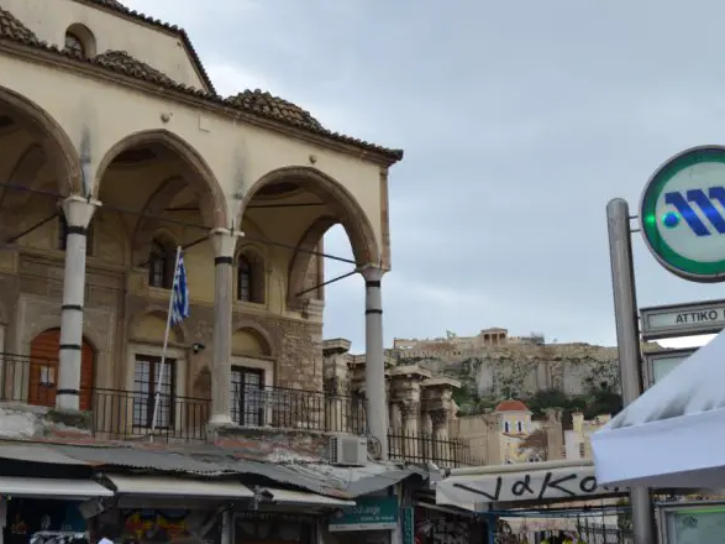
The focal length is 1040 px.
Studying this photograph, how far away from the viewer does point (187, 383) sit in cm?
2027

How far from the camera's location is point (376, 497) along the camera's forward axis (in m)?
17.5

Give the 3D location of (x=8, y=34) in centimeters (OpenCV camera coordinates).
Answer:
(-524, -352, 1552)

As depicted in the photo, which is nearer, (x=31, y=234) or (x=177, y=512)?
(x=177, y=512)

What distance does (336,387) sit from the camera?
28011 mm

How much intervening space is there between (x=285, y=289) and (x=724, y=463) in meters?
18.8

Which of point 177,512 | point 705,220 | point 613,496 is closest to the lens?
point 705,220

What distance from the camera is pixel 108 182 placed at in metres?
19.8

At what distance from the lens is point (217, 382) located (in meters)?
16.9

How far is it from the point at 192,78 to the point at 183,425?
7670 millimetres

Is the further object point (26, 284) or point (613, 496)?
point (26, 284)

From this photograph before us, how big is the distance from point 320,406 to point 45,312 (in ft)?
19.0

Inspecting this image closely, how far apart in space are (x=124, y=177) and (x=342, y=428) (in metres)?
6.49

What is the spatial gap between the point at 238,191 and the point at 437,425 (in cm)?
1711

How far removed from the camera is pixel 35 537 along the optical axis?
12.0 metres

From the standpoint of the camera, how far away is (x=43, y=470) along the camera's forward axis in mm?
13169

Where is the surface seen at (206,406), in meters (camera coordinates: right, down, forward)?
(-2.94, 2.53, 19.75)

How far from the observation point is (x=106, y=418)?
1851 cm

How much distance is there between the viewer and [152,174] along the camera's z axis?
2000 cm

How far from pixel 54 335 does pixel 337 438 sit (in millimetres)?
5369

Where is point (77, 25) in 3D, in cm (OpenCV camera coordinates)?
(-561, -485, 2062)

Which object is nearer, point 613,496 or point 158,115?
point 613,496

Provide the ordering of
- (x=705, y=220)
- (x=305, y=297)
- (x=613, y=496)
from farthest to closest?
(x=305, y=297) → (x=613, y=496) → (x=705, y=220)
